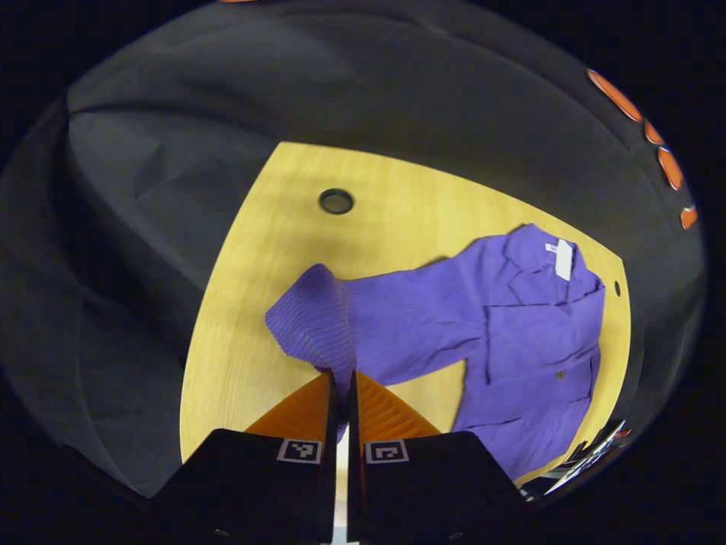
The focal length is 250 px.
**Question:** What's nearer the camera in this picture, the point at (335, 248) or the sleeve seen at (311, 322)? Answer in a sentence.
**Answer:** Between the point at (335, 248) and the sleeve seen at (311, 322), the one that comes first in depth is the sleeve seen at (311, 322).

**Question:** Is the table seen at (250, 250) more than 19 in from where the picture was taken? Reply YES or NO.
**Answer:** NO

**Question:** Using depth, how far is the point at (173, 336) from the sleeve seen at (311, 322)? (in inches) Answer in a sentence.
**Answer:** Measured point to point, the point at (173, 336) and the sleeve seen at (311, 322) are 30 in apart.

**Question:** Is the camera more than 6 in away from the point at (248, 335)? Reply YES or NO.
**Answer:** YES

